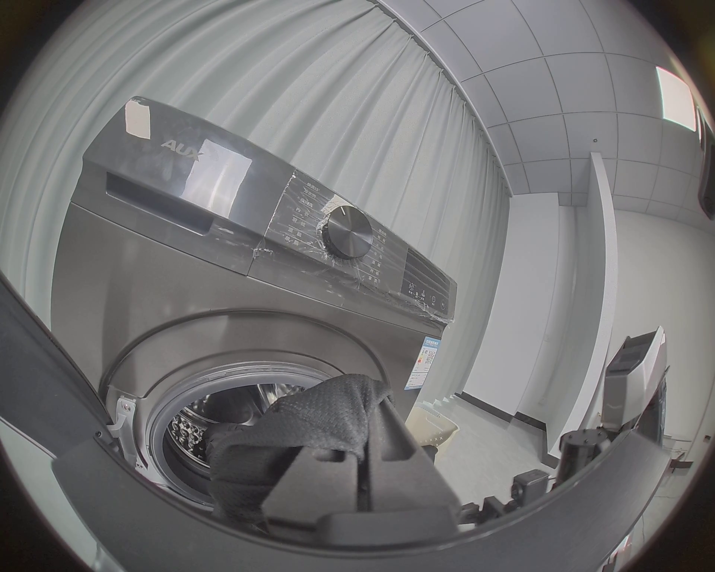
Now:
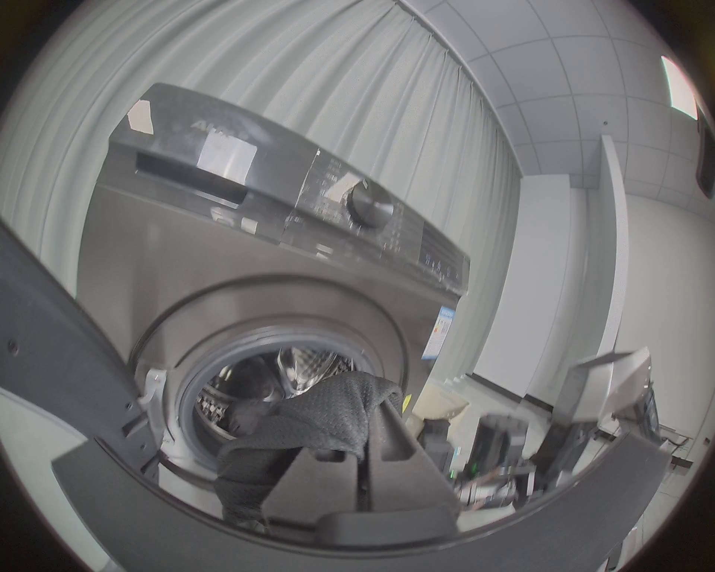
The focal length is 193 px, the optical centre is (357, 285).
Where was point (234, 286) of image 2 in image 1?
[201, 319]
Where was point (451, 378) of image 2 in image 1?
[440, 399]
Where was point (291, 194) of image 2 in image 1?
[261, 223]
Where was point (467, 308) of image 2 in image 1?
[456, 327]
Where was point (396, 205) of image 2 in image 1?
[378, 231]
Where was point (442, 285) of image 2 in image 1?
[426, 314]
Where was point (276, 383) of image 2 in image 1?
[255, 408]
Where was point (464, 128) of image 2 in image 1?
[454, 150]
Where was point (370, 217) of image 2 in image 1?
[346, 247]
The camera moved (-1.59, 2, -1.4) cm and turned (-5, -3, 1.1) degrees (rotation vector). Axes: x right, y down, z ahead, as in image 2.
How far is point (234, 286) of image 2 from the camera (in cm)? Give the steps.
Match in image 1: (201, 319)
Lens distortion: too large to triangulate
Estimated depth: about 17.8 cm
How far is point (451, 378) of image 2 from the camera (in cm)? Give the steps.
Match in image 1: (440, 399)
Lens distortion: too large to triangulate
Estimated depth: about 176.2 cm
